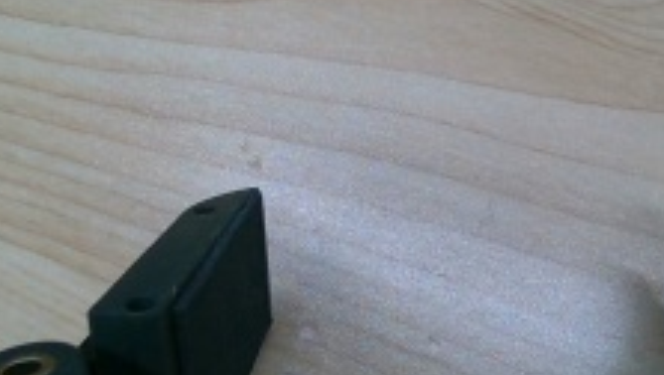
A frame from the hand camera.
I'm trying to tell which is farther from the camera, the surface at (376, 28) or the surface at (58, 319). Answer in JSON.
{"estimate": "surface at (376, 28)"}
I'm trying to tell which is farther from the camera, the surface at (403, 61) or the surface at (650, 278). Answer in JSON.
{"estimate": "surface at (403, 61)"}
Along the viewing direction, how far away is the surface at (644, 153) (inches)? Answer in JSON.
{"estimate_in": 5}
